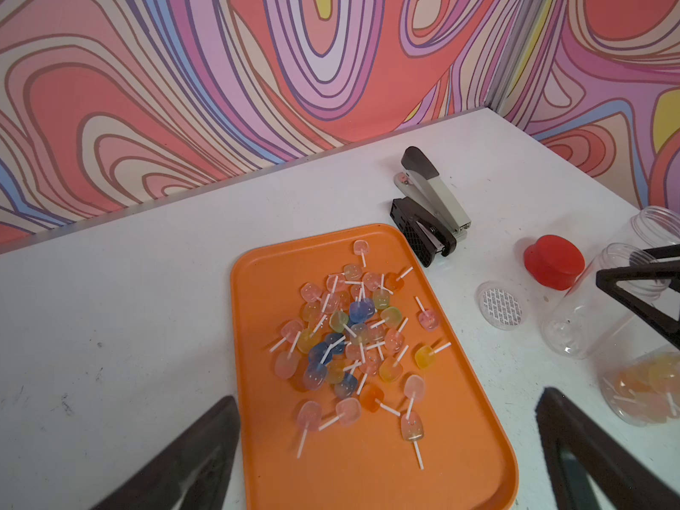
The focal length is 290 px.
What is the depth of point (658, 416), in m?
0.273
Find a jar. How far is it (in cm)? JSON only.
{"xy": [588, 315], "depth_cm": 29.7}
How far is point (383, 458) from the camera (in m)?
0.250
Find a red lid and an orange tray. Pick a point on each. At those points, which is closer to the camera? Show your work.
Red lid: pixel (554, 261), depth ≈ 37.7 cm
Orange tray: pixel (356, 468), depth ≈ 24.4 cm
Comparison: 24.4 < 37.7
Closer: orange tray
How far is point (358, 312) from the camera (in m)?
0.316
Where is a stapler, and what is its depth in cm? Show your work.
Location: (430, 216)
Edge pixels: (395, 223), (447, 188)
Size in pixels = sqrt((447 - 395)^2 + (223 - 188)^2) = 63 px
True size ≈ 9.0 cm
Distance from the camera = focal length * true size / size in pixels = 290 * 9.0 / 63 = 41.4 cm
